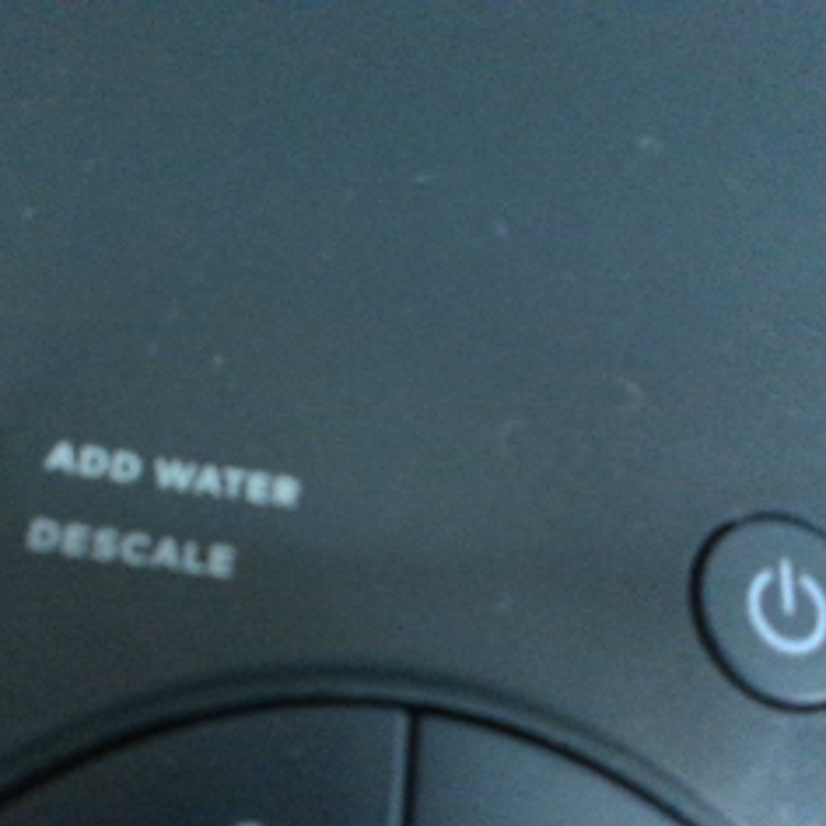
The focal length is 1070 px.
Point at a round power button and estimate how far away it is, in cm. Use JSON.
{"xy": [785, 610], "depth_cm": 6.7}
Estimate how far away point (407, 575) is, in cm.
6.3
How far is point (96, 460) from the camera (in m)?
0.062
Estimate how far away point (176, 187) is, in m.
0.071
